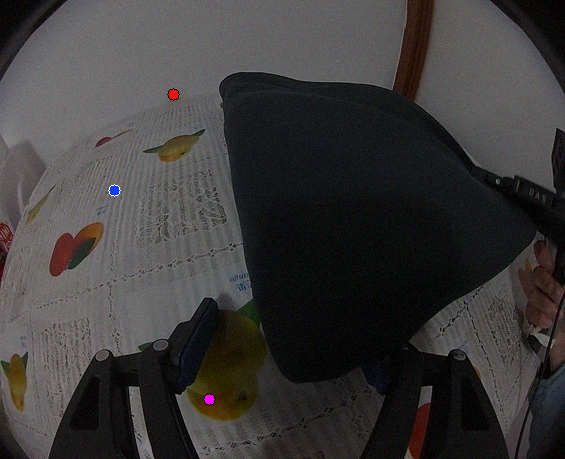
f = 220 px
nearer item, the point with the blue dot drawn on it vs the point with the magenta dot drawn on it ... The point with the magenta dot drawn on it
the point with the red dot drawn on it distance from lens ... 32.2 cm
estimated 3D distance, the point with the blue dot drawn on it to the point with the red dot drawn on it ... 28.8 cm
